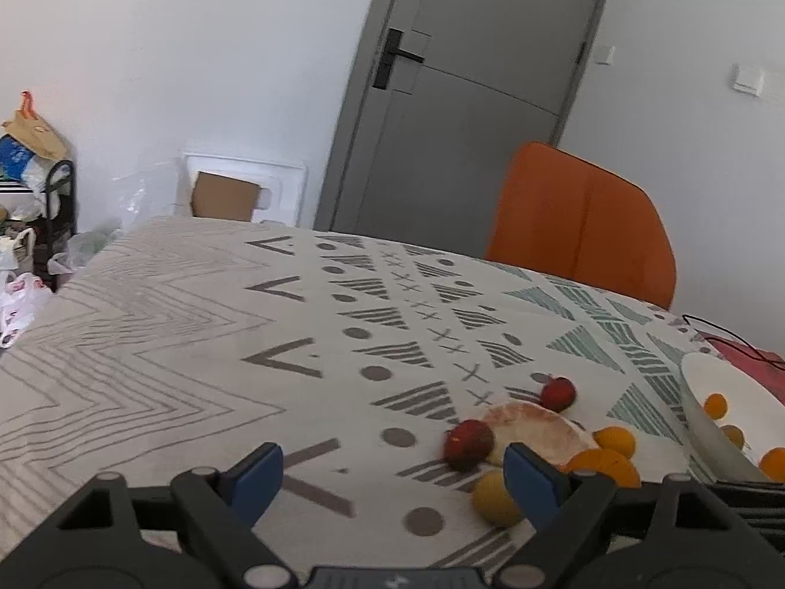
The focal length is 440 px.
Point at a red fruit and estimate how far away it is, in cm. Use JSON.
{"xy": [470, 442], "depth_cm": 19.8}
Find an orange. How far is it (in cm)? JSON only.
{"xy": [613, 437], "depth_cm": 23.8}
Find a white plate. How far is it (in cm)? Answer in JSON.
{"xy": [750, 408], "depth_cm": 33.2}
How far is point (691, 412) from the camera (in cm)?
27.3
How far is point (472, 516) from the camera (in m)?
0.185
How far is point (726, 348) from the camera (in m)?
0.547
